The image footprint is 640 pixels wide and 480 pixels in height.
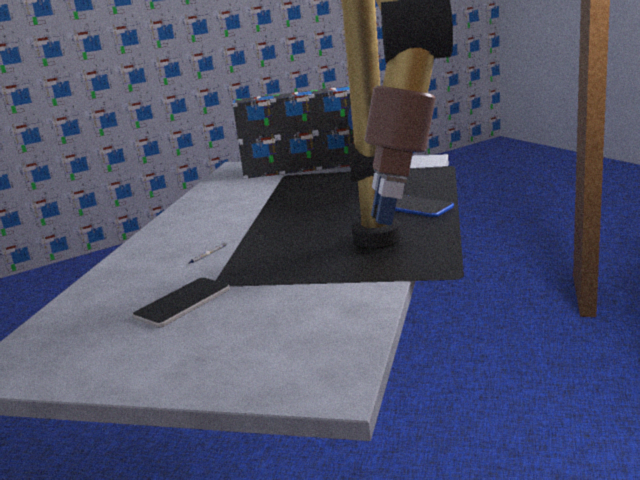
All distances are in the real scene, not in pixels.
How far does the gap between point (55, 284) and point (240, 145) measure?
2297 millimetres

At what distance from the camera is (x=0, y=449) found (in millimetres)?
2463

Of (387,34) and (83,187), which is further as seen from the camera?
(83,187)

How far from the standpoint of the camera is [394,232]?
4.421ft

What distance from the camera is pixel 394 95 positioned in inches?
32.24

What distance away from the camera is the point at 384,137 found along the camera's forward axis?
829 mm

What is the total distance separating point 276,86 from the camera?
4.476 meters

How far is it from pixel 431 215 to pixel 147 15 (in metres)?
2.991

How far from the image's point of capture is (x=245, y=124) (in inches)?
71.66

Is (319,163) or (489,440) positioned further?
(489,440)

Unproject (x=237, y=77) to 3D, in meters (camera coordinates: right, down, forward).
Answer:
(-0.493, -0.972, 4.326)

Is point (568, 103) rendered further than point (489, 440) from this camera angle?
Yes

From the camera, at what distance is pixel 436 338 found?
2849mm

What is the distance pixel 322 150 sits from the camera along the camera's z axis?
185.8cm

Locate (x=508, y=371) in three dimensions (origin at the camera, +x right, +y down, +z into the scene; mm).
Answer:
(673, 470, 2583)

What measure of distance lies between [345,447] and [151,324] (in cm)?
129.6

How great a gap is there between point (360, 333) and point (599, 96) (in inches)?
73.65
